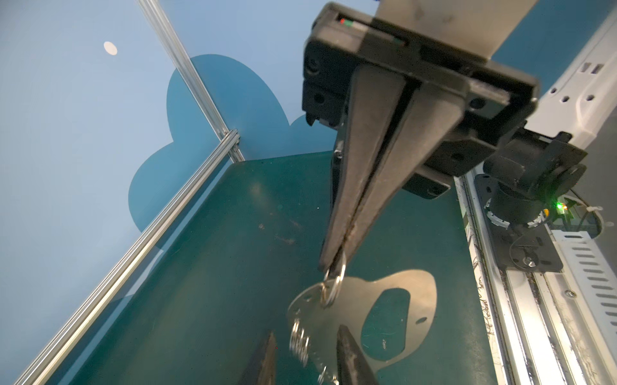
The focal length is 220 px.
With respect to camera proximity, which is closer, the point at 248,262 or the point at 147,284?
the point at 248,262

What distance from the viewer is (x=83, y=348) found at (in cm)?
43.0

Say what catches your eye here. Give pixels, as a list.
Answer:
- keyring (420,300)

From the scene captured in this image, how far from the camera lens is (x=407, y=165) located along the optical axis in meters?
0.08

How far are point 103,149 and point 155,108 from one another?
0.16 meters

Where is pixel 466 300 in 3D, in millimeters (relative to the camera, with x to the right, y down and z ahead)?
(236, 117, 312)

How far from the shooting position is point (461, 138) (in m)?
0.10

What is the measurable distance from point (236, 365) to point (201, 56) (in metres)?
0.71

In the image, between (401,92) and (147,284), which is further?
(147,284)

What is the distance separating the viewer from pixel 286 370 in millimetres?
325

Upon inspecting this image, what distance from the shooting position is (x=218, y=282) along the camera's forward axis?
1.543 feet

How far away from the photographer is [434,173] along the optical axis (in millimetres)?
119

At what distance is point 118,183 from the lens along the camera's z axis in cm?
49.6

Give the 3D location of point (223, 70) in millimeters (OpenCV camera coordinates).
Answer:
(-229, -379, 610)

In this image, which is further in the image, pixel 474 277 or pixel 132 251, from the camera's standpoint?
pixel 132 251

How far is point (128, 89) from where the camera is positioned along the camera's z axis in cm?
50.9

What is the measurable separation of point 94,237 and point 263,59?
0.55 metres

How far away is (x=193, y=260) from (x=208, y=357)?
0.23m
